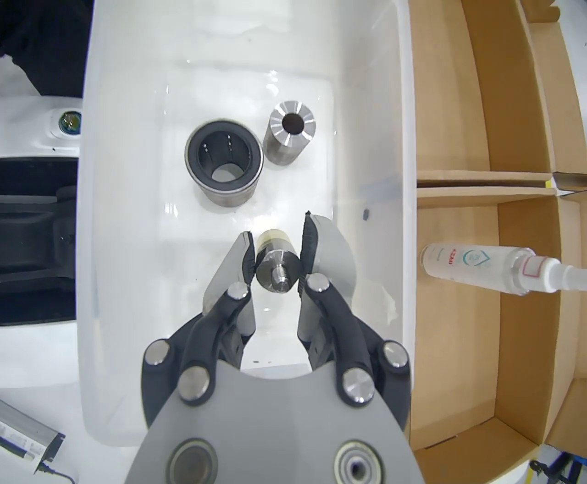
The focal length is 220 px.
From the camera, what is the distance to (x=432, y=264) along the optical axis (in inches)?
9.24

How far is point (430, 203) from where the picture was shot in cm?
21.6

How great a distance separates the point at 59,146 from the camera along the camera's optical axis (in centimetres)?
36.7

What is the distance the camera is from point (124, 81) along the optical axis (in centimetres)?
14.3

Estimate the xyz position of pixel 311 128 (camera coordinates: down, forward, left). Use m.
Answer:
(-0.084, 0.176, -0.019)

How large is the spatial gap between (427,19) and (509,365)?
1.548ft

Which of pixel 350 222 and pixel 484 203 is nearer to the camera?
pixel 350 222

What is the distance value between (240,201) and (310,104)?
0.132 meters

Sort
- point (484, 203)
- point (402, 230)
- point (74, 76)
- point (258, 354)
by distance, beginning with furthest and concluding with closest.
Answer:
1. point (74, 76)
2. point (484, 203)
3. point (258, 354)
4. point (402, 230)

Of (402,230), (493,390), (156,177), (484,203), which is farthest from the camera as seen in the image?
(493,390)

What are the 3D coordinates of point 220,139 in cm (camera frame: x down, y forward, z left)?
(-6.6, 15.7, 4.9)

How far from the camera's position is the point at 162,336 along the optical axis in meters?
0.200

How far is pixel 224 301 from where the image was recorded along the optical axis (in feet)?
0.272

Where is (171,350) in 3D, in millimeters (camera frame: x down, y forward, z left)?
(39, 69, 38)

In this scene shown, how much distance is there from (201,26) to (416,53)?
0.248 meters

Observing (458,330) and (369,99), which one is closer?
(369,99)

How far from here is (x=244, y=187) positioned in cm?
14.7

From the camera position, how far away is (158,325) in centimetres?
20.0

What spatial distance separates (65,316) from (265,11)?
0.556 meters

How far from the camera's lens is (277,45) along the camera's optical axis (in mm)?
189

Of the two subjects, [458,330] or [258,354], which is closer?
[258,354]

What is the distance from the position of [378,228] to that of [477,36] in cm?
33.3
